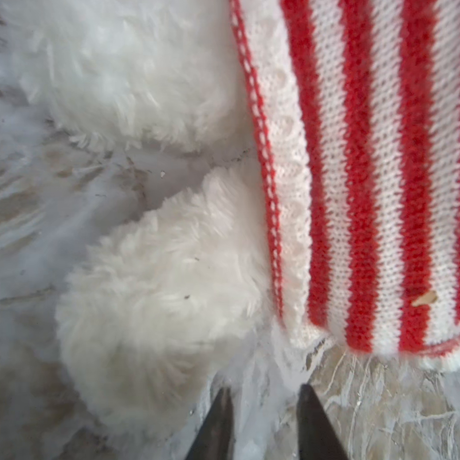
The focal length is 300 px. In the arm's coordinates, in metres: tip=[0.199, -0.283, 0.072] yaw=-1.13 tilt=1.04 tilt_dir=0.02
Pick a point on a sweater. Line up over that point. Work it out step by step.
Sweater: pixel (375, 163)
Where the gripper would land: (183, 403)
Error right in the picture ~ 0.005 m
Error up in the picture ~ 0.061 m
Picture right, in the arm's axes = (cos(yaw), sin(yaw)) = (cos(-1.13), sin(-1.13)) = (0.427, -0.904)
Picture up, in the arm's axes = (-sin(yaw), cos(yaw)) = (0.904, 0.427)
Move = error right * picture right + error up * picture up = 0.005 * (0.427, -0.904) + 0.061 * (0.904, 0.427) = (0.057, 0.022) m
New position = tip + move = (0.199, -0.283) + (0.057, 0.022) = (0.256, -0.261) m
Distance to move = sqrt(0.057**2 + 0.022**2) = 0.061 m
Already lined up (within 0.02 m)? 0.061 >= 0.02, so no
